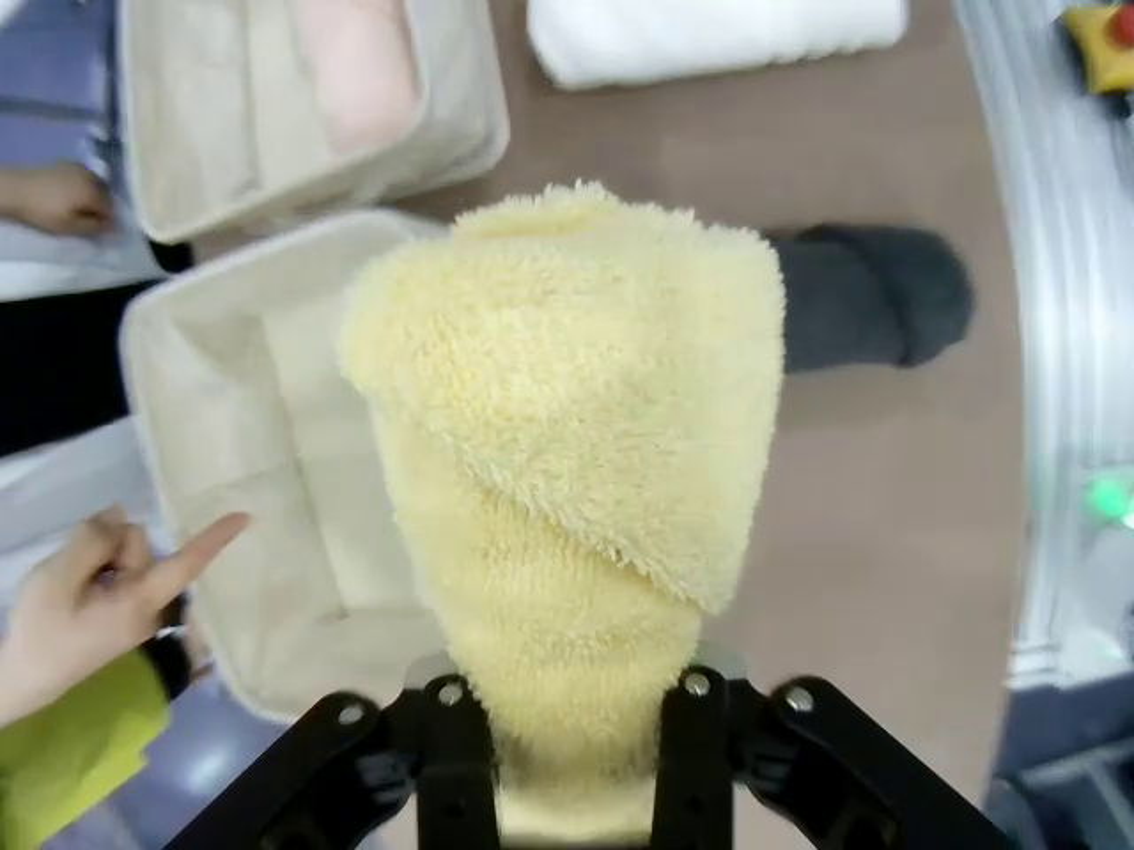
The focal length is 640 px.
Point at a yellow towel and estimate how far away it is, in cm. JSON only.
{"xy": [564, 362], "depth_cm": 8.5}
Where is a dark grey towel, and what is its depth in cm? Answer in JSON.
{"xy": [876, 293], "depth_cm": 29.3}
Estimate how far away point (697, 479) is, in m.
0.095
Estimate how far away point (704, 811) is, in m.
0.081
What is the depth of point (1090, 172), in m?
0.408
